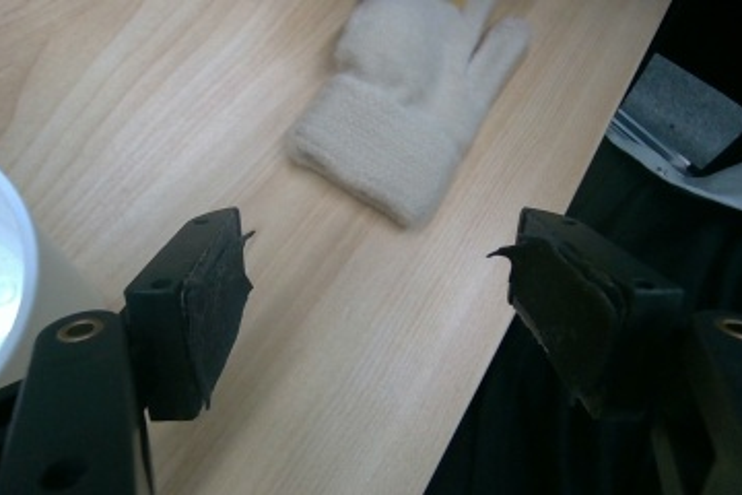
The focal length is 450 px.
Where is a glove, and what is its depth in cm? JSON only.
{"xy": [382, 133], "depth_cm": 22.3}
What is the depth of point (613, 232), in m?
0.282
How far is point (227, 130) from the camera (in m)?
0.216
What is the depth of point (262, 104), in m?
0.225
